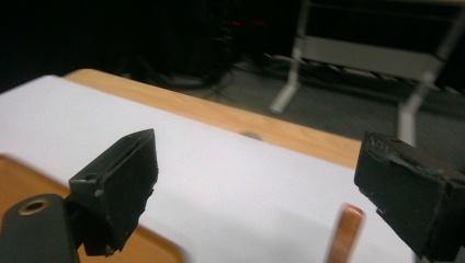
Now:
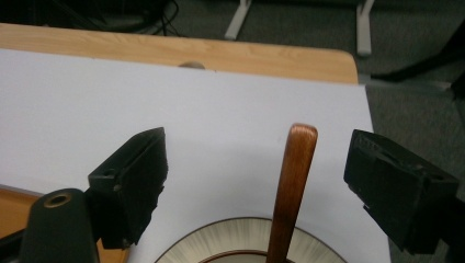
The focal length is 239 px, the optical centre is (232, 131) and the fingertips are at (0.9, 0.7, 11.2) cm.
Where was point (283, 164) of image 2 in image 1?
[333, 233]
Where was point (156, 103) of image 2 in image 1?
[219, 160]
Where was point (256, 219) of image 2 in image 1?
out of view
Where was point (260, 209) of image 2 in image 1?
out of view
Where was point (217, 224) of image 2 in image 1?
out of view
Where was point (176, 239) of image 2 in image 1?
out of view
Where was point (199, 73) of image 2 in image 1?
[256, 143]
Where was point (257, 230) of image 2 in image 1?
out of view
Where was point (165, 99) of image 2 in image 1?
[226, 158]
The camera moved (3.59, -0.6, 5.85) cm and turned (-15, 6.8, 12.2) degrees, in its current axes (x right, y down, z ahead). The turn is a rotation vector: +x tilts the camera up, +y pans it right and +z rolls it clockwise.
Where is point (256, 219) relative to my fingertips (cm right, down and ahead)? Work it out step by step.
Same point in image 1: out of view, so can't triangulate
Depth by eye ≈ 19.2 cm
Right of the camera = (x − centre x) × depth / focal length = (256 − 232) × 19.2 / 239 = 1.9 cm
Down from the camera = (y − centre y) × depth / focal length = (219 − 131) × 19.2 / 239 = 7.1 cm
Offset = (right, down, depth) − fingertips = (1.9, 7.1, 19.2) − (0.9, 0.7, 11.2) = (1.0, 6.4, 8.0) cm
Between the fingers? no
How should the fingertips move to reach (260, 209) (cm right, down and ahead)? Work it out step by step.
Same point in image 1: out of view, so can't triangulate
Depth by eye ≈ 22.5 cm
Right of the camera = (x − centre x) × depth / focal length = (260 − 232) × 22.5 / 239 = 2.6 cm
Down from the camera = (y − centre y) × depth / focal length = (209 − 131) × 22.5 / 239 = 7.3 cm
Offset = (right, down, depth) − fingertips = (2.6, 7.3, 22.5) − (0.9, 0.7, 11.2) = (1.7, 6.6, 11.3) cm
Between the fingers? no
